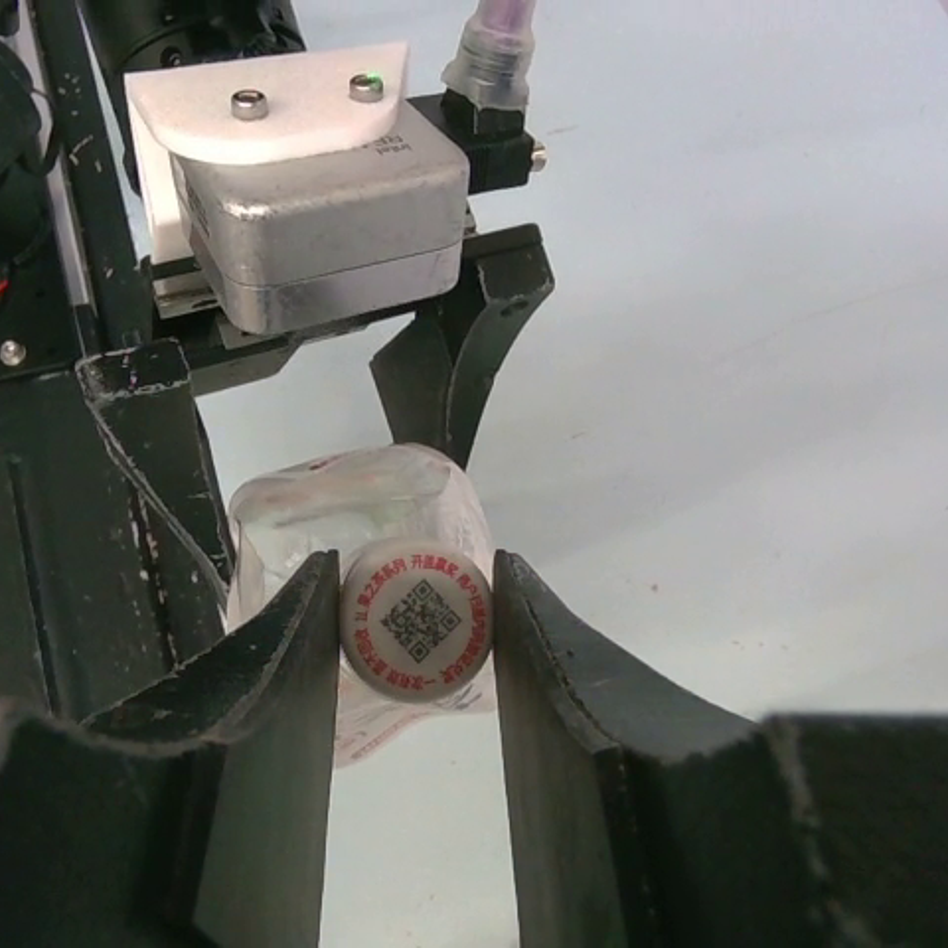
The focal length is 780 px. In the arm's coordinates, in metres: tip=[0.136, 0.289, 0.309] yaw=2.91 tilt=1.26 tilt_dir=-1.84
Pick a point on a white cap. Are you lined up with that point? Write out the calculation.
White cap: at (415, 623)
Where the gripper would land if lowered straight down: (417, 566)
Offset right in the picture ≈ -0.001 m
Offset up in the picture ≈ -0.013 m
Picture right, in the arm's axes = (cos(yaw), sin(yaw)) = (cos(2.91), sin(2.91)) = (-0.973, 0.230)
Picture up, in the arm's axes = (-sin(yaw), cos(yaw)) = (-0.230, -0.973)
Move = offset right × picture right + offset up × picture up = -0.001 × (-0.973, 0.230) + (-0.013) × (-0.230, -0.973) = (0.004, 0.012) m
Target = tip + move = (0.136, 0.289) + (0.004, 0.012) = (0.140, 0.301) m
Distance to move = √(0.004² + 0.012²) = 0.013 m
Lined up (within 0.02 m)? 0.013 < 0.02, so yes
